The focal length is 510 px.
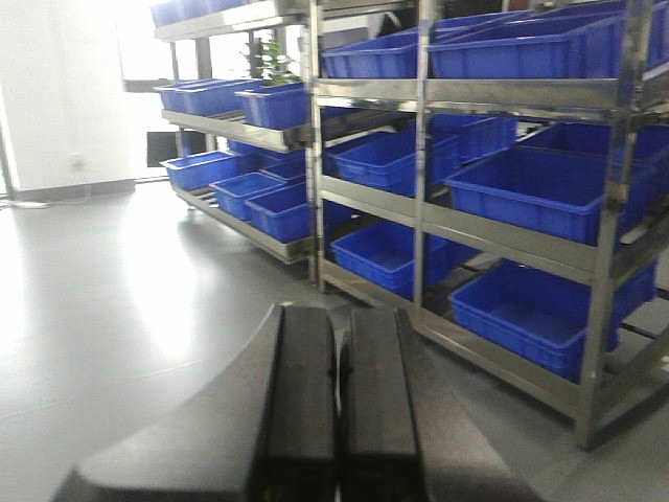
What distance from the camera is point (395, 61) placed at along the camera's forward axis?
178.8 centimetres

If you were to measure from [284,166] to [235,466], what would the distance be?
3303 mm

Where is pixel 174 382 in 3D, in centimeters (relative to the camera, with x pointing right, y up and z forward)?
(-51.4, -52.5, 176.0)

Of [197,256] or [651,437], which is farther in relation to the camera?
[197,256]

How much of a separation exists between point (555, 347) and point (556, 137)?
81.5cm

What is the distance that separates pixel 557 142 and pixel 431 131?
50.3 centimetres

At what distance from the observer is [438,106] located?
5.457ft

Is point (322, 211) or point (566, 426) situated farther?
point (322, 211)

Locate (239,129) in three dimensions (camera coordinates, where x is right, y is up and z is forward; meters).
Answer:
(-0.447, 0.513, 2.696)

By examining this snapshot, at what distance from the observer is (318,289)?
249.5 centimetres

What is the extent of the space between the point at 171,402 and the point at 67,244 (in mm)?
1924

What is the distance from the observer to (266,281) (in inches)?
102.25

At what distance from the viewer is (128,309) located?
2.31 m

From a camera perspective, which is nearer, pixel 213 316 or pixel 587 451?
pixel 587 451

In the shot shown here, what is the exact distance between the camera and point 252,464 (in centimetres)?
6.4

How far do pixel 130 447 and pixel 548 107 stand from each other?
1.46 meters

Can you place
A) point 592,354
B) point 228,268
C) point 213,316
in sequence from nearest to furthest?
point 592,354 < point 213,316 < point 228,268

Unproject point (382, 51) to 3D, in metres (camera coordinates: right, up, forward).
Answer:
(0.195, 0.610, 1.802)

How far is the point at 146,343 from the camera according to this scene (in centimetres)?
201.0

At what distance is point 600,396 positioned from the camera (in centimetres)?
144.4

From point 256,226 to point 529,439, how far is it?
1.71m

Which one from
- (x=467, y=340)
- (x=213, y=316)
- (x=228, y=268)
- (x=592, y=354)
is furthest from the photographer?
(x=228, y=268)

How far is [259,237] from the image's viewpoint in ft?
8.94
